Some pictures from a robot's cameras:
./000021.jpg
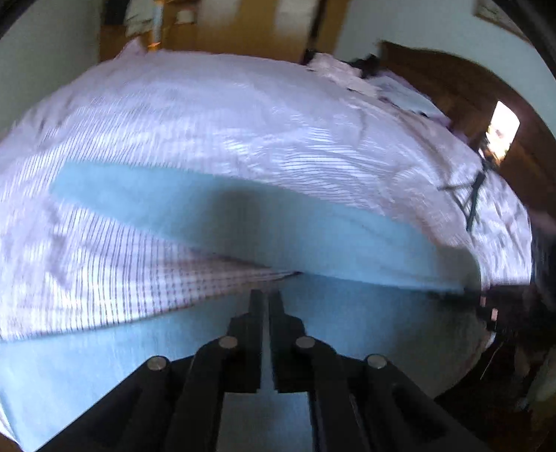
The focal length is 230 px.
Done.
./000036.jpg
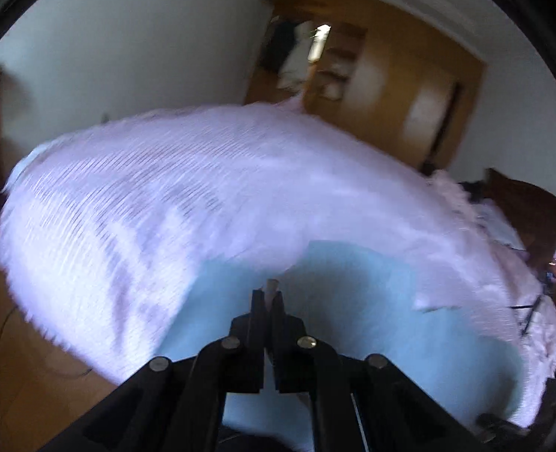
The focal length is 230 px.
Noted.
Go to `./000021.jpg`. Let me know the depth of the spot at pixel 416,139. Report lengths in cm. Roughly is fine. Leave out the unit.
65
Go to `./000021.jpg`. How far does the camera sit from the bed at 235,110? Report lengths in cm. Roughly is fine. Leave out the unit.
41
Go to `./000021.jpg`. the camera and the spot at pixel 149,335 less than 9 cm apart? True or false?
false
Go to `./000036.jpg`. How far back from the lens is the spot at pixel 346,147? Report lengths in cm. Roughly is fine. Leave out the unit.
98
